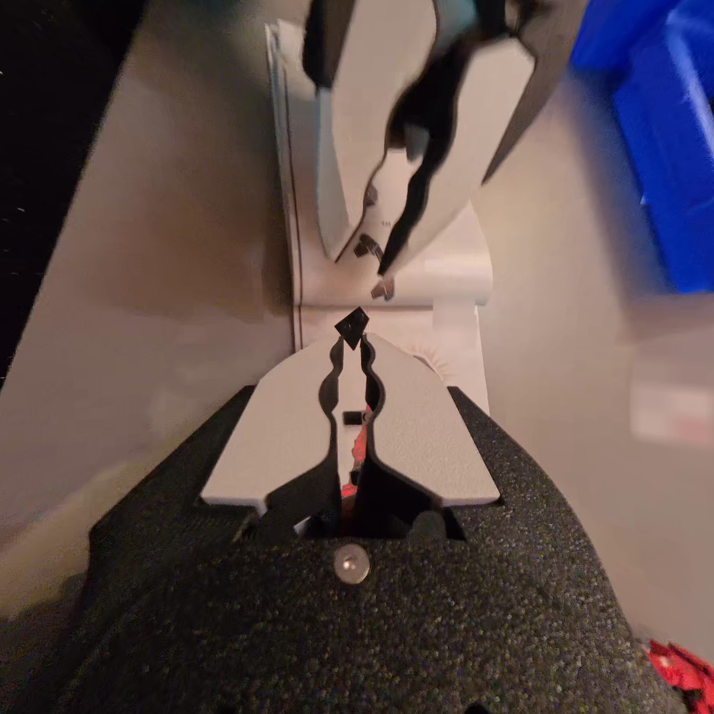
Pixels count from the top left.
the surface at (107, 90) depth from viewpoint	0.168 metres
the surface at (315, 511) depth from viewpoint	0.077 metres
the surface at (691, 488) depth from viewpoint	0.239 metres
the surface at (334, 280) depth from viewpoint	0.166 metres
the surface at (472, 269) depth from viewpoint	0.192 metres
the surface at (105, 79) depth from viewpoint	0.168 metres
